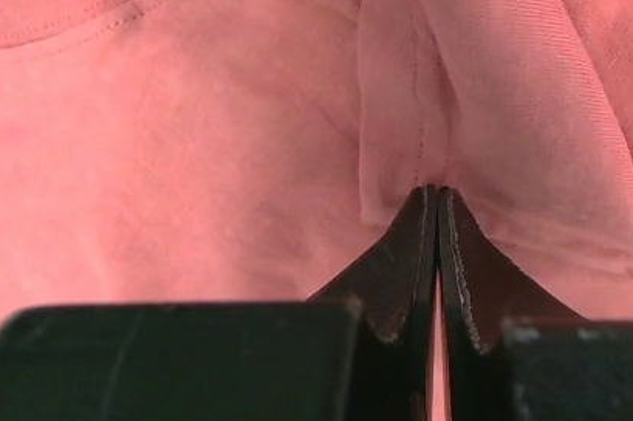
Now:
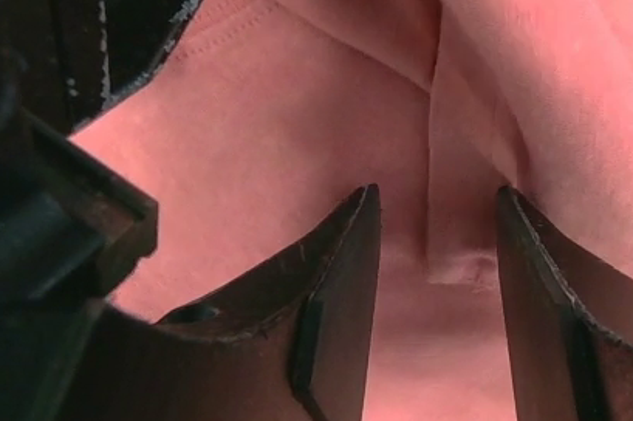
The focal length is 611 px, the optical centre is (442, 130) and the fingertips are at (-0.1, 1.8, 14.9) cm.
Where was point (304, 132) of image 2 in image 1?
[250, 76]
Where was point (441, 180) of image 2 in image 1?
[373, 119]
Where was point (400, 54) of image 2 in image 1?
out of view
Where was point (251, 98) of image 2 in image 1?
[199, 47]
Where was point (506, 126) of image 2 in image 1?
[430, 61]
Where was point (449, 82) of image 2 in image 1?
[374, 15]
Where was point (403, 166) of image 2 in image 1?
[343, 103]
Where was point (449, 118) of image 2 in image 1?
[376, 53]
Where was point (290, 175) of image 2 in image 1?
[242, 119]
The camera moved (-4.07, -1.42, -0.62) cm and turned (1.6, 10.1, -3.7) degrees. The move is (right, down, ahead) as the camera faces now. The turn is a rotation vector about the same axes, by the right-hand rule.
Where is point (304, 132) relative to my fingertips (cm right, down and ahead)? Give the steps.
Same point in image 1: (250, 76)
Lens distortion: small
With the camera's turn undone = (250, 76) rotated by (-1.6, -10.1, 3.7) degrees = (128, 73)
Disparity in x = 128 - 304 = -176 px
Pixels from centre = 128 - 442 = -314 px
Depth = (focal length * move right - pixels from centre * move ahead) / disparity = (611 * (-4.07) - (-314) * (-0.62)) / (-176) = (-2486.77 - 194.68) / (-176) = -2681.45 / (-176) = 15.2 cm
Right of the camera = (x - centre x) * depth / focal length = (304 - 442) * 15.2 / 611 = -3.4 cm
Down from the camera = (y - centre y) * depth / focal length = (132 - 130) * 15.2 / 611 = 0.0 cm
Offset = (right, down, depth) - fingertips = (-3.4, 0.0, 15.2) - (-0.1, 1.8, 14.9) = (-3.3, -1.8, 0.3) cm
Would closing now pinch that exact spot? no
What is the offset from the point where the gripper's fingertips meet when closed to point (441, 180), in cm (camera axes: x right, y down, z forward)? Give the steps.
Same point in image 1: (373, 119)
Lens distortion: small
With the camera's turn undone = (373, 119) rotated by (-1.6, -10.1, 3.7) degrees = (261, 128)
Disparity in x = 261 - 441 = -180 px
Pixels from centre = 261 - 442 = -181 px
Depth = (focal length * move right - pixels from centre * move ahead) / disparity = (611 * (-4.07) - (-181) * (-0.62)) / (-180) = (-2486.77 - 112.22) / (-180) = -2598.99 / (-180) = 14.4 cm
Right of the camera = (x - centre x) * depth / focal length = (441 - 442) * 14.4 / 611 = 0.0 cm
Down from the camera = (y - centre y) * depth / focal length = (180 - 130) * 14.4 / 611 = 1.2 cm
Offset = (right, down, depth) - fingertips = (0.0, 1.2, 14.4) - (-0.1, 1.8, 14.9) = (0.1, -0.6, -0.5) cm
Would closing now pinch that exact spot? yes
